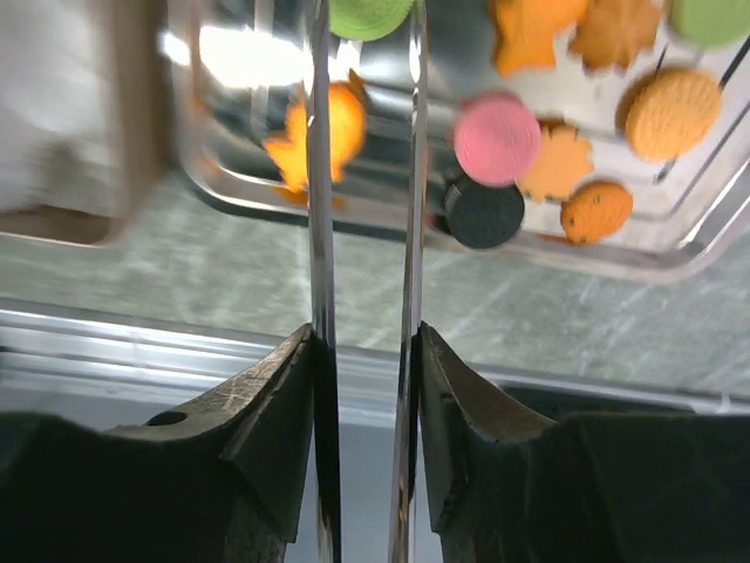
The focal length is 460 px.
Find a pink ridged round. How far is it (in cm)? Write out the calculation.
Pixel: (496, 134)
Opposite edges: (464, 171), (527, 108)
Apparent size = sqrt((527 - 464)^2 + (171 - 108)^2) = 89 px
Real size: about 4.4 cm
Distance from the camera = focal length * real size / apparent size = 460 * 4.4 / 89 = 22.7 cm
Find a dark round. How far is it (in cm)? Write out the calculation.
Pixel: (483, 216)
Opposite edges: (444, 208), (520, 222)
Apparent size = sqrt((520 - 444)^2 + (222 - 208)^2) = 77 px
Real size: about 4.6 cm
Distance from the camera = focal length * real size / apparent size = 460 * 4.6 / 77 = 27.5 cm
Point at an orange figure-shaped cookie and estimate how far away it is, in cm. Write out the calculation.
Pixel: (560, 164)
Opposite edges: (542, 202), (576, 132)
Apparent size = sqrt((576 - 542)^2 + (202 - 132)^2) = 78 px
Real size: about 4.1 cm
Distance from the camera = focal length * real size / apparent size = 460 * 4.1 / 78 = 24.2 cm
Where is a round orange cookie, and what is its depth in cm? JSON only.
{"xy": [675, 110], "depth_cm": 23.8}
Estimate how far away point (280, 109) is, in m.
0.24
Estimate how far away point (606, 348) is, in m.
0.38
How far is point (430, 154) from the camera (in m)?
0.26
